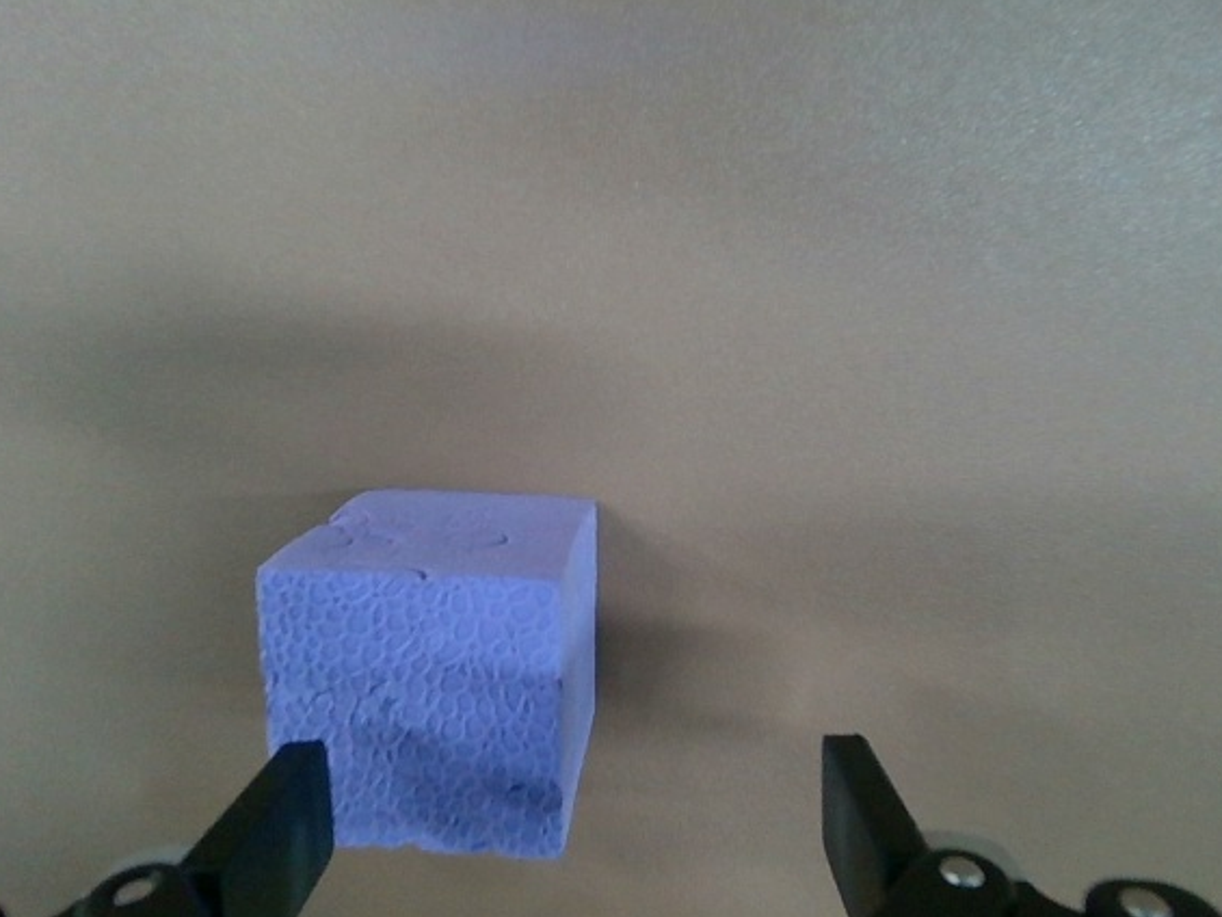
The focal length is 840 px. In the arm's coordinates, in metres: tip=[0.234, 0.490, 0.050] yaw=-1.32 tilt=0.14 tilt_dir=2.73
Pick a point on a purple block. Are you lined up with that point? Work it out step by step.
Purple block: pixel (431, 701)
Spot straight below the gripper: (579, 749)
Gap right in the picture ≈ -0.025 m
Gap up in the picture ≈ 0.016 m
Picture right, in the arm's axes = (cos(yaw), sin(yaw)) = (cos(-1.32), sin(-1.32)) = (0.248, -0.969)
Picture up, in the arm's axes = (-sin(yaw), cos(yaw)) = (0.969, 0.248)
Move = gap right · picture right + gap up · picture up = -0.025 · (0.248, -0.969) + 0.016 · (0.969, 0.248) = (0.009, 0.028) m
New position = tip + move = (0.234, 0.490) + (0.009, 0.028) = (0.243, 0.518) m
Distance to move = √(0.009² + 0.028²) = 0.029 m
Lined up (within 0.02 m)? 0.029 ≥ 0.02, so no
